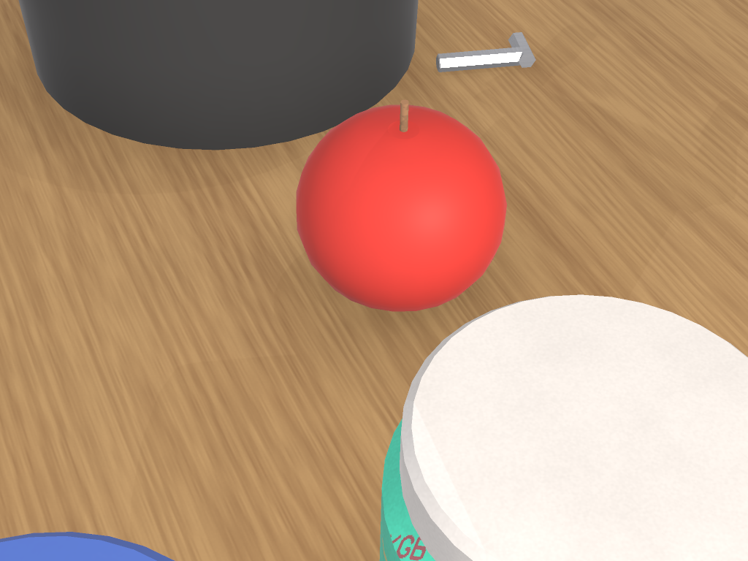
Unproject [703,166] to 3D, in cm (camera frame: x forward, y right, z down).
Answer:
(44.7, 12.6, -4.3)

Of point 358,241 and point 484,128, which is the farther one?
point 484,128

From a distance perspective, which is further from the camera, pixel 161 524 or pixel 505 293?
pixel 505 293

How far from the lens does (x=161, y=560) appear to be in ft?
0.47

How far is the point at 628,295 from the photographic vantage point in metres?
0.40

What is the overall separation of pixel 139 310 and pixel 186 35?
0.10 metres

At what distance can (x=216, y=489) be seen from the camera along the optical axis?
0.34m

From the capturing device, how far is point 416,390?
236 mm

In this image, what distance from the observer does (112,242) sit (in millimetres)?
411

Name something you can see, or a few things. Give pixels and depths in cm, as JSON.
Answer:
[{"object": "hex key", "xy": [489, 57], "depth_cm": 49.0}]

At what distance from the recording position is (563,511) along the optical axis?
0.704ft

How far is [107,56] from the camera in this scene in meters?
0.43

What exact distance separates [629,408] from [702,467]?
19 mm

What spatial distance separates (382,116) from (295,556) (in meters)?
0.14

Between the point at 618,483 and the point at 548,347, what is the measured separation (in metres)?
0.04

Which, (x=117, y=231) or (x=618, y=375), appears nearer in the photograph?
(x=618, y=375)

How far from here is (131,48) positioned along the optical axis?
42.2 cm

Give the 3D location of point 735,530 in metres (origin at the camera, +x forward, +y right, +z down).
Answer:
(0.212, 0.066, 0.045)
